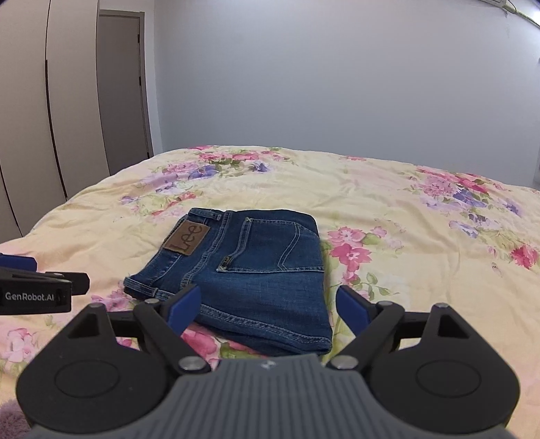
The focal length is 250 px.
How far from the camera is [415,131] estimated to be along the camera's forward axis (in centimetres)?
164.7

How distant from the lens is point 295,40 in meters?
1.725

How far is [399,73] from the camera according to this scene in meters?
1.516

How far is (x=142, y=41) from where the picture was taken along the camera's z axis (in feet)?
6.878

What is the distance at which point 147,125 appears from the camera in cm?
254.1

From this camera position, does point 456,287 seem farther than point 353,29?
No

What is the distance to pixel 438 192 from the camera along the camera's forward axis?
1.990ft

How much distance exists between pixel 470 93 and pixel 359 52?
902 millimetres

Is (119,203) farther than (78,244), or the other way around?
(119,203)

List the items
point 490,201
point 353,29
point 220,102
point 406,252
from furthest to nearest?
point 220,102, point 353,29, point 490,201, point 406,252

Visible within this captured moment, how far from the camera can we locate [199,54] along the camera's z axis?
2.104 metres

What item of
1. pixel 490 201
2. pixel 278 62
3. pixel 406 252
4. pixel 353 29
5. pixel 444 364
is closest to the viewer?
pixel 444 364

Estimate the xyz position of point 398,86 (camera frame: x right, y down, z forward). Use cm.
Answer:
(95.0, -99.1, 156.4)

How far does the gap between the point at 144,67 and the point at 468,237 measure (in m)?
3.079

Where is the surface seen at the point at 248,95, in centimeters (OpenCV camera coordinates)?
(-18.4, -109.3, 210.3)

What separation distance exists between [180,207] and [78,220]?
266 millimetres

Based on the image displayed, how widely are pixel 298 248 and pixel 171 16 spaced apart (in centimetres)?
297.7

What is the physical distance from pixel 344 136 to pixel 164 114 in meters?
1.971

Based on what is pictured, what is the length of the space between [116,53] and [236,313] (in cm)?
282.3

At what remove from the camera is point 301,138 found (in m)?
2.075

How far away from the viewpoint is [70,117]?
1258mm

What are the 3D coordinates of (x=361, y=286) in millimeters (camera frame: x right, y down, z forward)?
(129, 93, 340)

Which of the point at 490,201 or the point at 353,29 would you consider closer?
the point at 490,201
